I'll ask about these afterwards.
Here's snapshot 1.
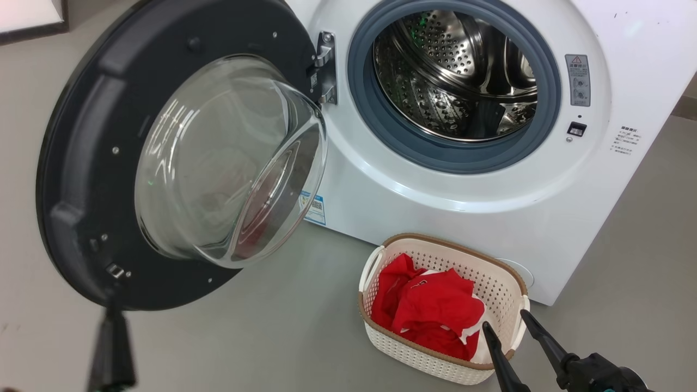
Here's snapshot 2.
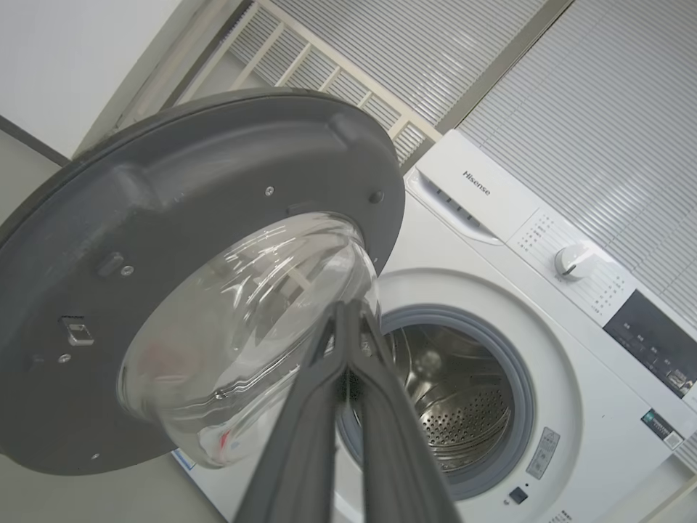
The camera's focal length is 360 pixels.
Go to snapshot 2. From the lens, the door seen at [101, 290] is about 218 mm away.
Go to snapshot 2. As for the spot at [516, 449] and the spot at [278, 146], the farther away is the spot at [516, 449].
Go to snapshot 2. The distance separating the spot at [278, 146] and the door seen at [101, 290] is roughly 153 mm.
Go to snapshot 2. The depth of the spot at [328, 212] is 342 mm.
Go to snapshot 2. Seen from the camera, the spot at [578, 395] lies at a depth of 542 mm.
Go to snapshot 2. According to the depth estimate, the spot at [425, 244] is 619 mm from the camera.
